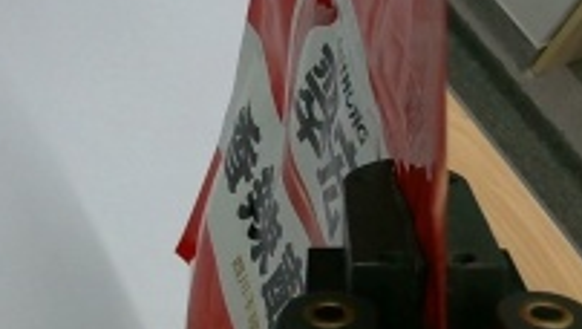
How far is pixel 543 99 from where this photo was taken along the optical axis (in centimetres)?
152.7

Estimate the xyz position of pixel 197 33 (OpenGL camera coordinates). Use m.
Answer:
(-0.071, 0.102, -0.496)

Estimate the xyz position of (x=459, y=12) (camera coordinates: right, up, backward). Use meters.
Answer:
(0.452, 0.403, -1.637)

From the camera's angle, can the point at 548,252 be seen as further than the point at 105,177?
Yes

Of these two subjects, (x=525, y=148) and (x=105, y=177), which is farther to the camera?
(x=525, y=148)

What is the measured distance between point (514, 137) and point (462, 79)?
191 mm

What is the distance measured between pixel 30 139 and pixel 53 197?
4.5cm

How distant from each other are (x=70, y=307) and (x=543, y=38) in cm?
144.1

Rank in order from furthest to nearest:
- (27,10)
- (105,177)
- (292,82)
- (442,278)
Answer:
(27,10)
(105,177)
(292,82)
(442,278)

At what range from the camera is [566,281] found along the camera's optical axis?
467 millimetres

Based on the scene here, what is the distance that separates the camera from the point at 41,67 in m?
0.440

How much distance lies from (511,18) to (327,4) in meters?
1.583

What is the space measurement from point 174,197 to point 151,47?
131mm

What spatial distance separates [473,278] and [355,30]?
0.053 m

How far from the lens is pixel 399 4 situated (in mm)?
91

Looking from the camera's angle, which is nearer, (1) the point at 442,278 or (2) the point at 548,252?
(1) the point at 442,278

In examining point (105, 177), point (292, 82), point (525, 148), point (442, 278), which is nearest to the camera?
point (442, 278)

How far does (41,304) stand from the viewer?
34.8 centimetres

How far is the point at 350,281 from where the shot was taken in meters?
0.081

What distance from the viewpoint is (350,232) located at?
8.6 centimetres

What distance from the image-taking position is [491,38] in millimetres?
1611

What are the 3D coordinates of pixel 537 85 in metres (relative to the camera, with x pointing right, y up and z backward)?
(0.632, 0.203, -1.550)

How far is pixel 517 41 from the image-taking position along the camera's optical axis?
5.148 ft
